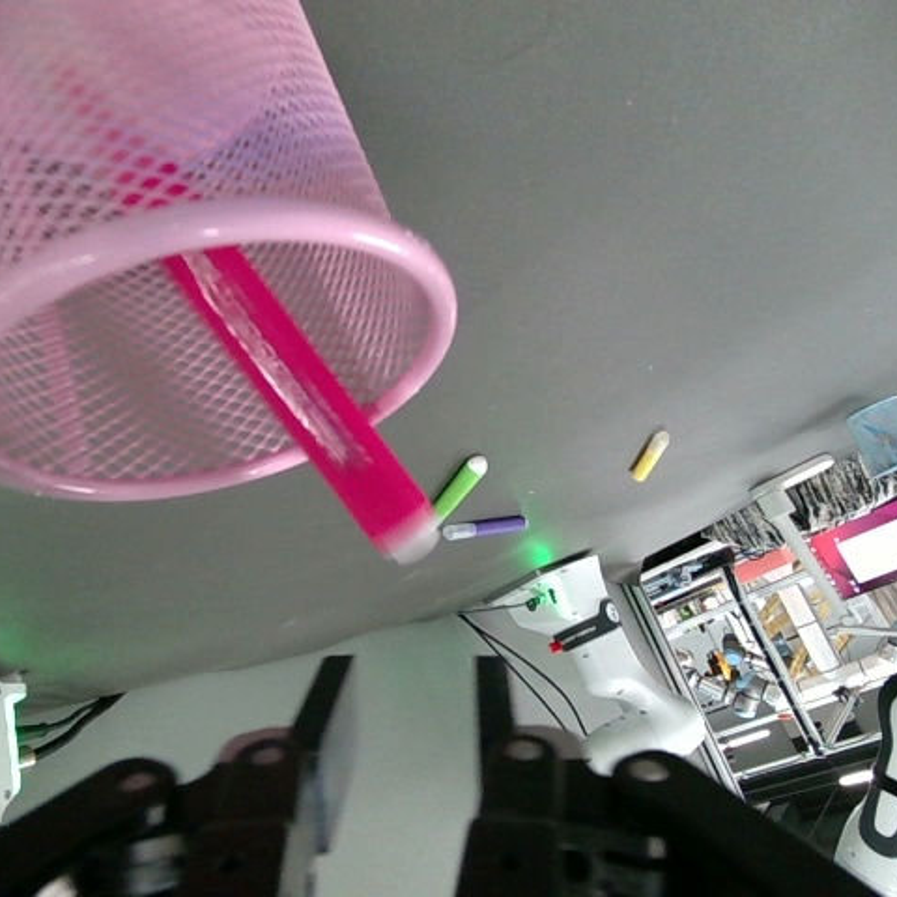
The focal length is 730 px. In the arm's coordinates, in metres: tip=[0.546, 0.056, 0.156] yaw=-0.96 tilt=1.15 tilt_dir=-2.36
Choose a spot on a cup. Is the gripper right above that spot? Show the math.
Cup: pixel (86, 169)
Spot straight below the gripper: (225, 197)
Offset right in the image ≈ -0.010 m
Offset up in the image ≈ 0.097 m
Image right, in the arm's axes = (cos(yaw), sin(yaw)) = (cos(-0.96), sin(-0.96)) = (0.574, -0.819)
Image up, in the arm's axes = (-sin(yaw), cos(yaw)) = (0.819, 0.574)
Move = offset right · image right + offset up · image up = -0.010 · (0.574, -0.819) + 0.097 · (0.819, 0.574) = (0.074, 0.064) m
Goal = tip + move = (0.546, 0.056) + (0.074, 0.064) = (0.620, 0.120) m
Length of the move = √(0.074² + 0.064²) = 0.098 m
Lined up (within 0.02 m)? 0.098 ≥ 0.02, so no
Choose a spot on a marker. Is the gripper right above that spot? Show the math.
Marker: pixel (299, 400)
Spot straight below the gripper: (225, 197)
Offset right in the image ≈ 0.004 m
Offset up in the image ≈ 0.062 m, ignoring height (the point only appears below the landing spot because of the viewpoint)
Image right, in the arm's axes = (cos(yaw), sin(yaw)) = (cos(-0.96), sin(-0.96)) = (0.574, -0.819)
Image up, in the arm's axes = (-sin(yaw), cos(yaw)) = (0.819, 0.574)
Move = offset right · image right + offset up · image up = 0.004 · (0.574, -0.819) + 0.062 · (0.819, 0.574) = (0.053, 0.032) m
Goal = tip + move = (0.546, 0.056) + (0.053, 0.032) = (0.599, 0.088) m
Length of the move = √(0.053² + 0.032²) = 0.062 m
Lined up (within 0.02 m)? 0.062 ≥ 0.02, so no
